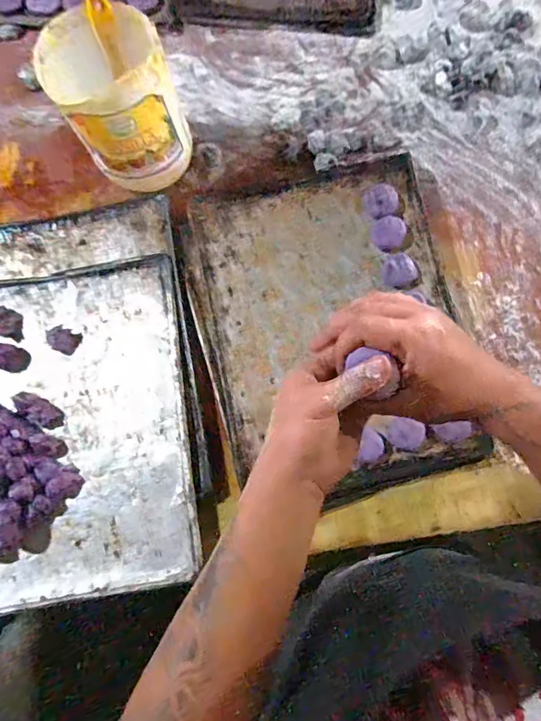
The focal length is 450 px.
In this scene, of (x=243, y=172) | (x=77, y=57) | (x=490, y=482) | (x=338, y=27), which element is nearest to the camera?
(x=490, y=482)

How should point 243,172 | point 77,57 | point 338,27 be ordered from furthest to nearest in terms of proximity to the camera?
1. point 338,27
2. point 243,172
3. point 77,57

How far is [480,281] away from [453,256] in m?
0.056

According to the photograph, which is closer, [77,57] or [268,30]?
[77,57]

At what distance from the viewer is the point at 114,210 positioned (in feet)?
2.393

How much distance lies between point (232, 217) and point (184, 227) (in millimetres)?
70

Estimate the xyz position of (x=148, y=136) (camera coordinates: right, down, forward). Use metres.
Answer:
(-0.154, -0.288, 0.640)

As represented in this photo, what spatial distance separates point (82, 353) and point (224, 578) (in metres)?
0.440

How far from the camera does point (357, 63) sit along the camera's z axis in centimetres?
78.0

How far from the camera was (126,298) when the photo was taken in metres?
0.678

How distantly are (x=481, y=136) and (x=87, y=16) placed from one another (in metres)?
0.568

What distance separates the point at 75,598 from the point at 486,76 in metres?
0.951

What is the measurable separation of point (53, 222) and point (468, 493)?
71.7 centimetres

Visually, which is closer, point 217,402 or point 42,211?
point 217,402

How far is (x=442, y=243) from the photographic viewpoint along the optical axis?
0.678 metres

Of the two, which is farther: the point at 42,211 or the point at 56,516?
the point at 42,211

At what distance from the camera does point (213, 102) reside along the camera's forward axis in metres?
0.783

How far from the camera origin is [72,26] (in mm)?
626

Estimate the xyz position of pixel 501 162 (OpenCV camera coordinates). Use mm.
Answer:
(365, -309, 700)

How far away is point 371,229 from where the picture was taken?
0.648 meters

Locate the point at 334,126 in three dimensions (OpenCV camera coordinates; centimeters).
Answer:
(10.7, -37.1, 75.1)

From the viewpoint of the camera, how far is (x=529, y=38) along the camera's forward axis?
0.756 metres

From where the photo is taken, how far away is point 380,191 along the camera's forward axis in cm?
65.3
